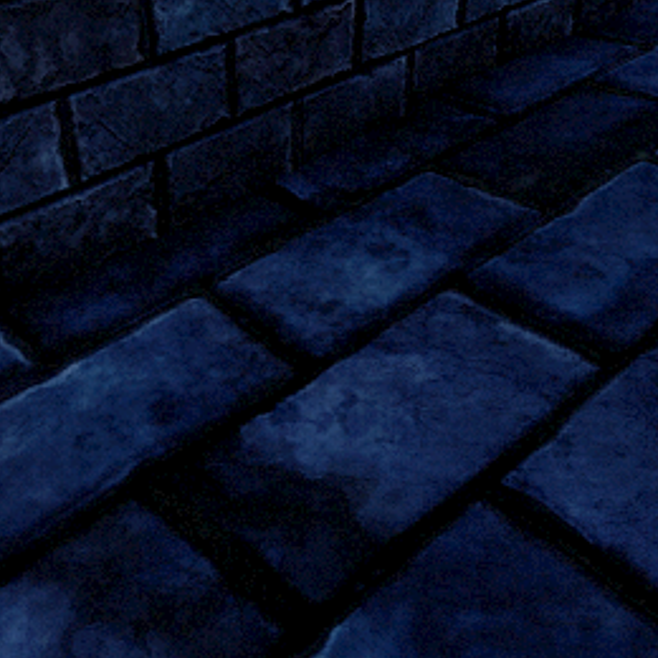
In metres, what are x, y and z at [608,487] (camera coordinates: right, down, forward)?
(0.33, 0.18, 1.19)

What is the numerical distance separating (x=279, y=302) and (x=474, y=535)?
1.60 feet

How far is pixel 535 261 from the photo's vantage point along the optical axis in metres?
1.53

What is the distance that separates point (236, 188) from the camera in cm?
171

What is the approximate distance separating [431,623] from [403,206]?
87cm

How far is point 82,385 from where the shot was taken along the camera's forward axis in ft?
4.08

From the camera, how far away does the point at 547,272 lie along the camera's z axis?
1.51 meters

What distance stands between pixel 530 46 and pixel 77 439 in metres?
1.75

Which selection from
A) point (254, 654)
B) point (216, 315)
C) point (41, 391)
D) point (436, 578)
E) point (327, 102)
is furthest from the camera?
point (327, 102)

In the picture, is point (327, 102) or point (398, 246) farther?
point (327, 102)

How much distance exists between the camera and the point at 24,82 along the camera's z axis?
3.97ft

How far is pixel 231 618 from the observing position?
1012 mm

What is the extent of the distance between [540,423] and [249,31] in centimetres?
85

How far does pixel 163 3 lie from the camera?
1.34 metres

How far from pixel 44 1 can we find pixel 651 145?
1332 millimetres

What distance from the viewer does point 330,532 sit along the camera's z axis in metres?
1.11

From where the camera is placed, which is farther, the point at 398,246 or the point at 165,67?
the point at 398,246

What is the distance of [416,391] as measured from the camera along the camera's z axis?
1.30 m

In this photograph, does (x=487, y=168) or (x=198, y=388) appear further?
(x=487, y=168)

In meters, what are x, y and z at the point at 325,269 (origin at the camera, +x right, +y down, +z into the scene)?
(-0.01, -0.11, 1.50)

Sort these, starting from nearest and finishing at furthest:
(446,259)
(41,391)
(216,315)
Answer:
(41,391) < (216,315) < (446,259)

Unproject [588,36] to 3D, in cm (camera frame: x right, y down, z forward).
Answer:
(74, -86, 244)

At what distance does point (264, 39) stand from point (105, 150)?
0.41 meters
